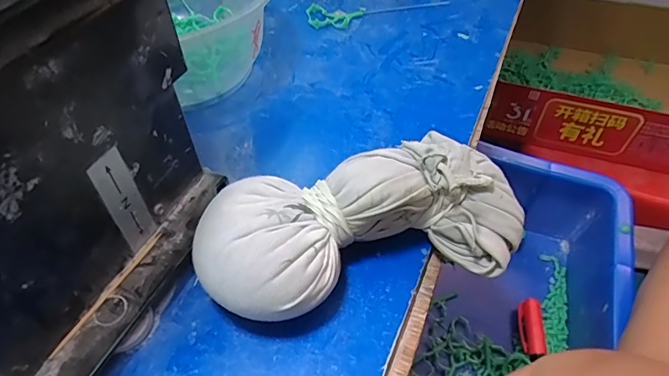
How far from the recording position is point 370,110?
0.894ft

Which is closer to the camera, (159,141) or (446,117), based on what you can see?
(159,141)

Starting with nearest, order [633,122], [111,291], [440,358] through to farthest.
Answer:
[111,291] → [440,358] → [633,122]

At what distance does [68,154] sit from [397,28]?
0.249 metres

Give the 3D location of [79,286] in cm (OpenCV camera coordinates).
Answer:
(-9.5, 3.7, 17.0)

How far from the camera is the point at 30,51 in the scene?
0.398 feet

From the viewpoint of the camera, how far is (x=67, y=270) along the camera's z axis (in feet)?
0.530

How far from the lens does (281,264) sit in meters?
0.166

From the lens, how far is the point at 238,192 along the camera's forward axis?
0.615 ft

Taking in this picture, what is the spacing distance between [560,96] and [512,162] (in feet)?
0.977

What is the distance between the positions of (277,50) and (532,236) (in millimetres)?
252

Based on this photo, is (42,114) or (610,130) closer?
(42,114)

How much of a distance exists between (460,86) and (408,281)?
143 mm

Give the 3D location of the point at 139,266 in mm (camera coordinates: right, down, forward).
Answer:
(-82, 33, 191)

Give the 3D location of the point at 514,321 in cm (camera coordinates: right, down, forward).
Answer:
(13.4, 10.0, 34.0)

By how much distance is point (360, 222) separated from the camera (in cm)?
18.5

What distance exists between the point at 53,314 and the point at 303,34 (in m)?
0.238

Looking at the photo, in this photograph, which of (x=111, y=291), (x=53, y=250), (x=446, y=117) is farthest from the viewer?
(x=446, y=117)

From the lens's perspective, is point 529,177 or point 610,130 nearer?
point 529,177

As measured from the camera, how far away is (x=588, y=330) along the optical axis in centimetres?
30.3

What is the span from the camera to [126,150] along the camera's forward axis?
169 mm

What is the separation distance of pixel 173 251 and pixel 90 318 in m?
0.039

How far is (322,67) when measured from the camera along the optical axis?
30.0 centimetres
